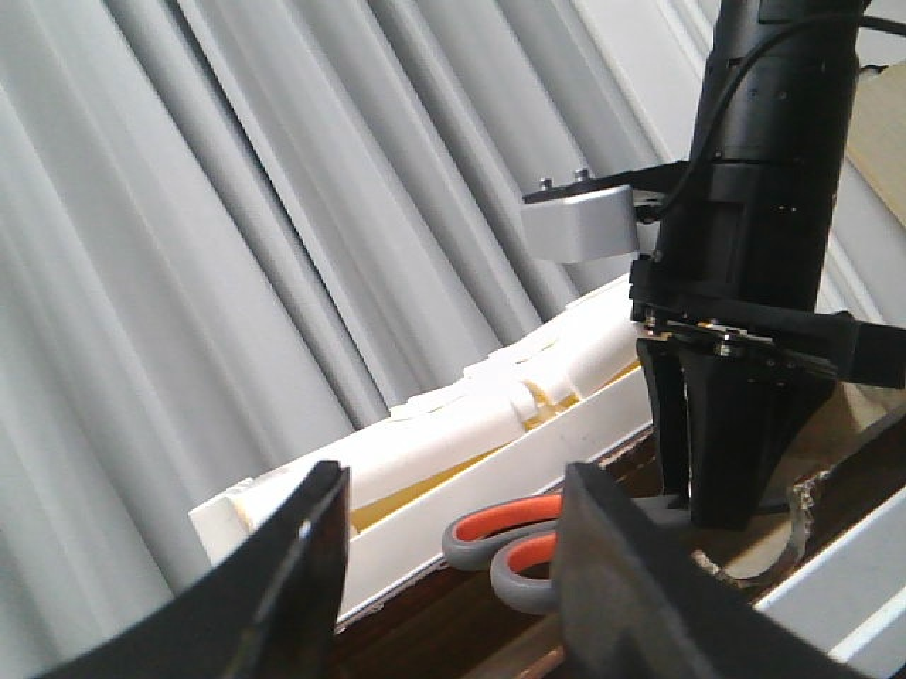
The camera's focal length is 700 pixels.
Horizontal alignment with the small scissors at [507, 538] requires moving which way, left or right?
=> right
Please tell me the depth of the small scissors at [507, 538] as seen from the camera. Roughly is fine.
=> roughly 0.28m
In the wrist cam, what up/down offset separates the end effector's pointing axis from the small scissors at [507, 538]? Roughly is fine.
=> down by 0.11m
